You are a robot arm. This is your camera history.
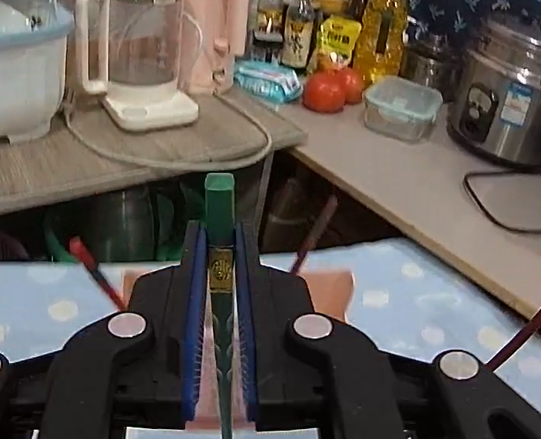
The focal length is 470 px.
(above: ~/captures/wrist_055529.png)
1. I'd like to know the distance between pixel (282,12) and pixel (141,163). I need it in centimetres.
64.6
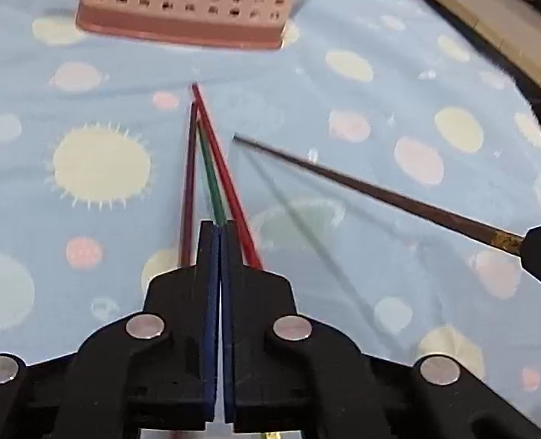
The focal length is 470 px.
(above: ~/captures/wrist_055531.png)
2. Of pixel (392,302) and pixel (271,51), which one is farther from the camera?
pixel (271,51)
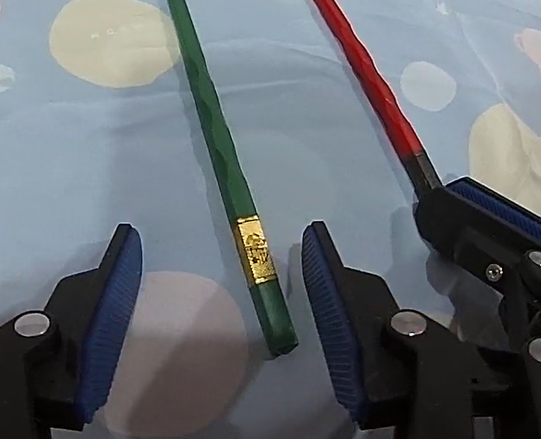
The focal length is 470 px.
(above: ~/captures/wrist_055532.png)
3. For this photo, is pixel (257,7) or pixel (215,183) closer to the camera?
pixel (215,183)
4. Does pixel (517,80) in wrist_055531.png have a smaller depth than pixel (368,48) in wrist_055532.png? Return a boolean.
false
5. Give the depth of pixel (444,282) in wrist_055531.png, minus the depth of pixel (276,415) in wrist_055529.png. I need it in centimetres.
23.0
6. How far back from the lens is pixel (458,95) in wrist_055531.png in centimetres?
44.3
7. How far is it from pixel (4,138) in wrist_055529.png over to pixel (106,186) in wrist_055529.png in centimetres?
19.3
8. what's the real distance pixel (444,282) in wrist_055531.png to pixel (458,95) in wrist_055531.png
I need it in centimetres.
22.7
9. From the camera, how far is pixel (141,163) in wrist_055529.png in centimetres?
63.6
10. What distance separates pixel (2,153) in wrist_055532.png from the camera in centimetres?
12.5
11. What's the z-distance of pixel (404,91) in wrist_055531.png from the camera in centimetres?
42.1
